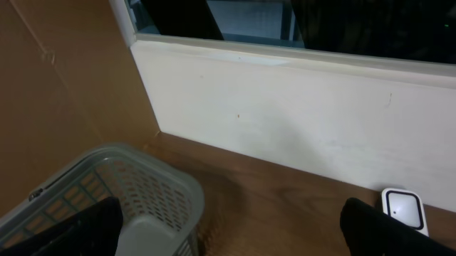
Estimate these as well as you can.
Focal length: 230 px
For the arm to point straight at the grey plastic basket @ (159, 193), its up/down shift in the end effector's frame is 276 mm down.
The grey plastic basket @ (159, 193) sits 449 mm from the gripper's fingertips.
